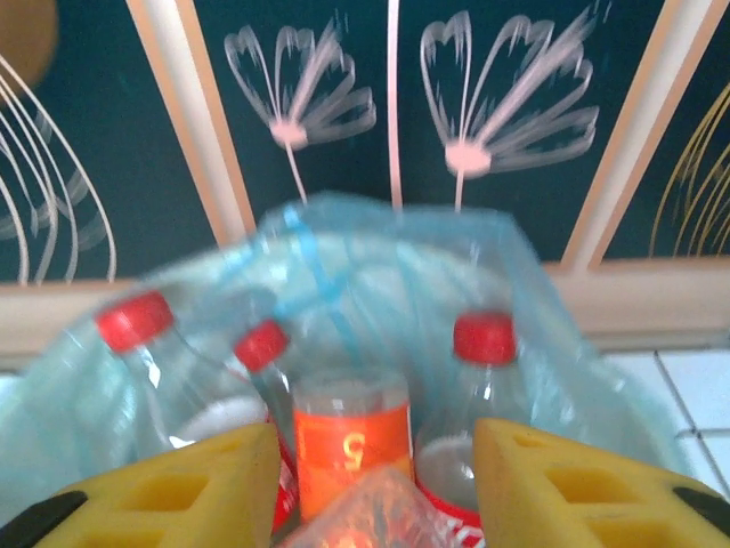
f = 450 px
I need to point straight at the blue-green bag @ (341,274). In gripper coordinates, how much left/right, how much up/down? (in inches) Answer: 0.6 inches left and 1.4 inches down
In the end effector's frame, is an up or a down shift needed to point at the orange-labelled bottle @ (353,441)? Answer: down
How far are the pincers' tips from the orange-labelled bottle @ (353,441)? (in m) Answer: 0.108 metres
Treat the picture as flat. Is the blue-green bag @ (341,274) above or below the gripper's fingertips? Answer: above
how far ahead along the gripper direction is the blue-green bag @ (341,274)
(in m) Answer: 0.154 metres
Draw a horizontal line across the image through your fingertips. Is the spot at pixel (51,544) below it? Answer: yes
